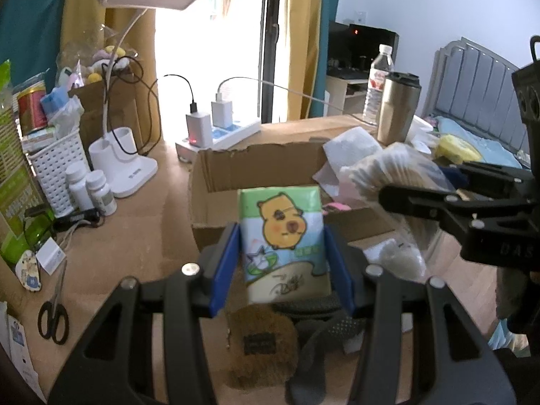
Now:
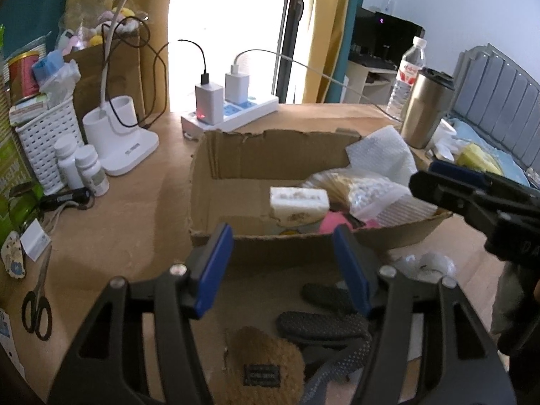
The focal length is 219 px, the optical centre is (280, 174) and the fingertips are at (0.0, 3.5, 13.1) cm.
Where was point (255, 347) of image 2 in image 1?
[252, 319]
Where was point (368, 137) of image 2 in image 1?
[337, 140]
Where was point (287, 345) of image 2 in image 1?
[280, 316]
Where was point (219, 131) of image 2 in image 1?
[210, 150]
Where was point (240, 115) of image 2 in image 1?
[227, 137]
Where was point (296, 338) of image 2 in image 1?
[290, 314]
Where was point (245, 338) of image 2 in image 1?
[243, 314]
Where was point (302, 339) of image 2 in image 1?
[294, 314]
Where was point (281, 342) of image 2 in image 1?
[275, 313]
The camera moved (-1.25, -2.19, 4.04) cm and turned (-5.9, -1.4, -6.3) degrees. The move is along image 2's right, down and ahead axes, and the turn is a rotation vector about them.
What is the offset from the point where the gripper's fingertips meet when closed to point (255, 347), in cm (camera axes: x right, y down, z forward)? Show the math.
Match in image 1: (252, 319)
Lens distortion: too large to triangulate
Depth ≈ 11.1 cm
Right of the camera ≈ -1.7 cm
Down from the camera ≈ 11.5 cm
Offset = (right, down, depth) − fingertips = (-1.7, 11.5, 11.1) − (0.0, 3.5, 13.1) = (-1.7, 8.0, -2.0) cm
Is that point where the fingertips would close? no
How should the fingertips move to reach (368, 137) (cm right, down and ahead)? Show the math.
Match in image 1: (337, 140)
Lens distortion: too large to triangulate
Depth ≈ 25.3 cm
Right of the camera ≈ 10.8 cm
Down from the camera ≈ -4.6 cm
Offset = (right, down, depth) − fingertips = (10.8, -4.6, 25.3) − (0.0, 3.5, 13.1) = (10.8, -8.1, 12.2) cm
Is that point where the fingertips would close? no
